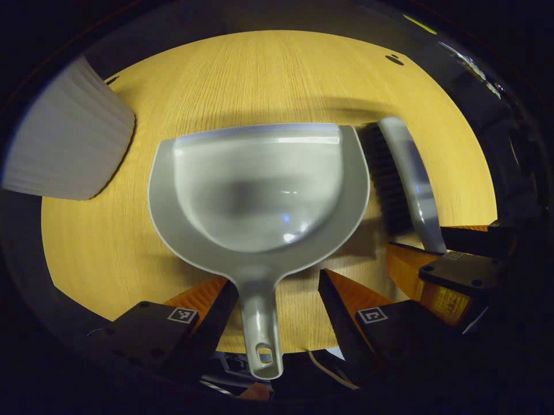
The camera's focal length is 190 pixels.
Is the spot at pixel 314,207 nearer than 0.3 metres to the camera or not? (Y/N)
Y
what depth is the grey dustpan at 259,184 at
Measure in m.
0.143 metres
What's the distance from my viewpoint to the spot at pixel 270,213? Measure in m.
0.142 metres
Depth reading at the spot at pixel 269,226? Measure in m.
0.141 metres
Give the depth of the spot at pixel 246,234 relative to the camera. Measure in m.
0.139 metres
